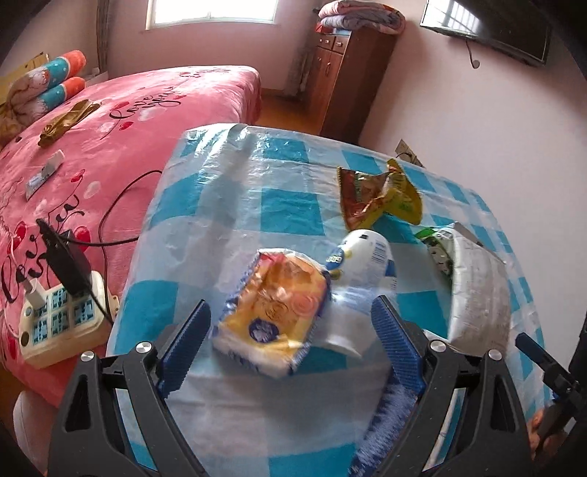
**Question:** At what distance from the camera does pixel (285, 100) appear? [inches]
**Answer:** 80.3 in

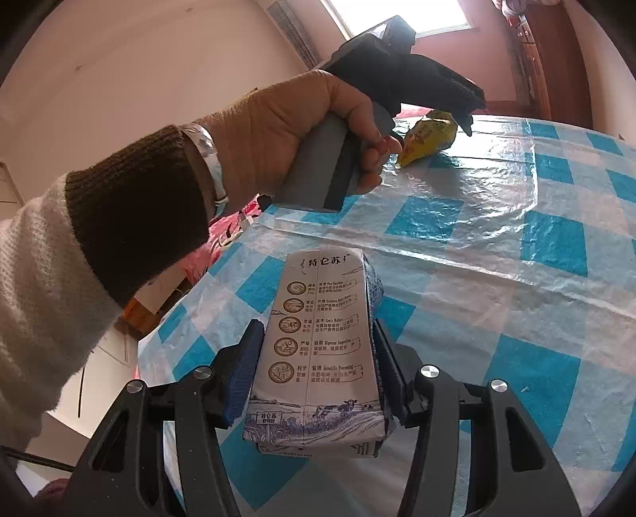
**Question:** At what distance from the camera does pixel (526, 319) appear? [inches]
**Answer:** 3.8 in

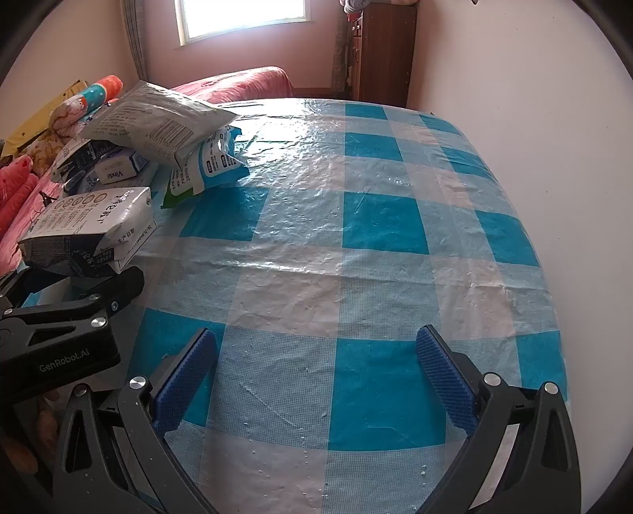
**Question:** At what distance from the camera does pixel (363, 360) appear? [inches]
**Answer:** 4.3 in

